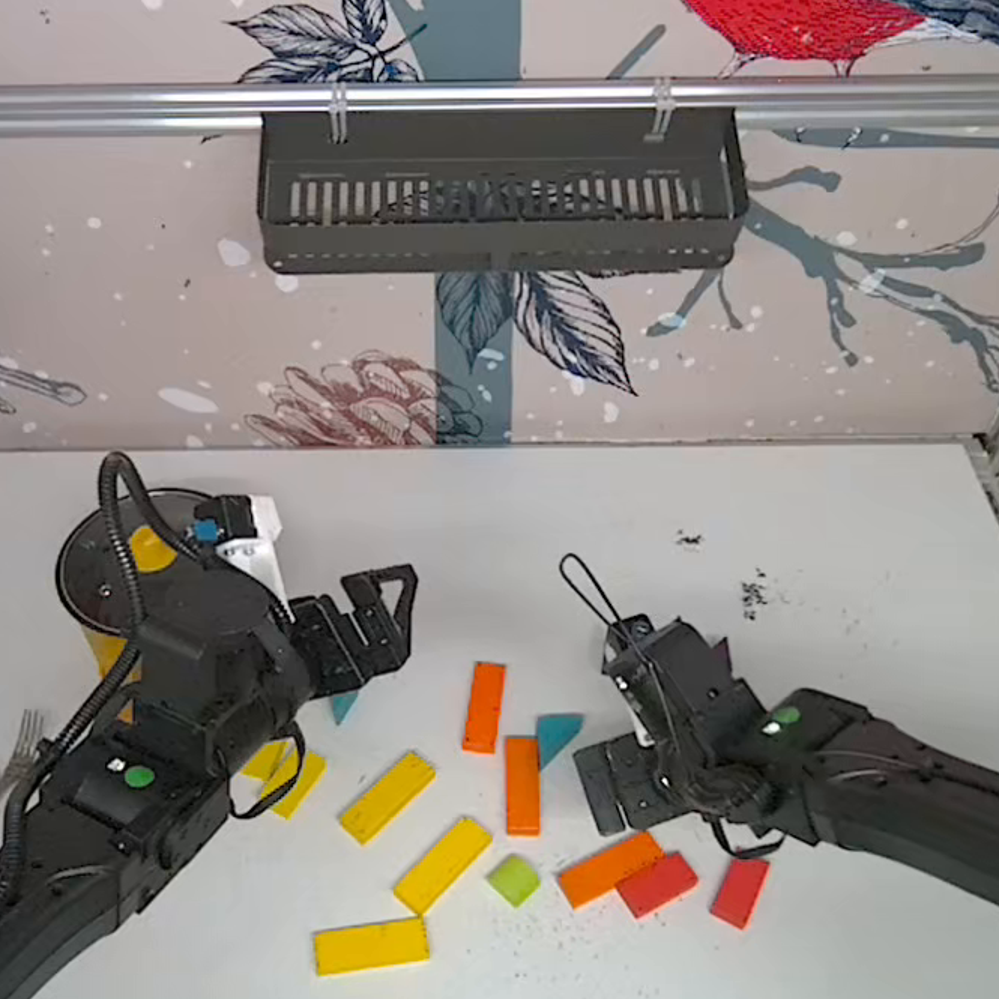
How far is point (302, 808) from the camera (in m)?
0.96
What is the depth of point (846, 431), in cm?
126.6
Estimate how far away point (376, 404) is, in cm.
123.5
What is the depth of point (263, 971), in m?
0.86
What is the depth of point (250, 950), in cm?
87.9
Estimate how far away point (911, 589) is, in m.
1.11
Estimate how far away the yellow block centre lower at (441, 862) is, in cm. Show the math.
Actual span ~ 9.6 cm
Endpoints: (400, 903), (482, 821)
Apparent span = sqrt((482 - 400)**2 + (903 - 821)**2) = 116 px
Focal length ~ 1090 px
Distance from the camera = focal length * actual span / apparent span = 1090 * 9.6 / 116 = 90.2 cm
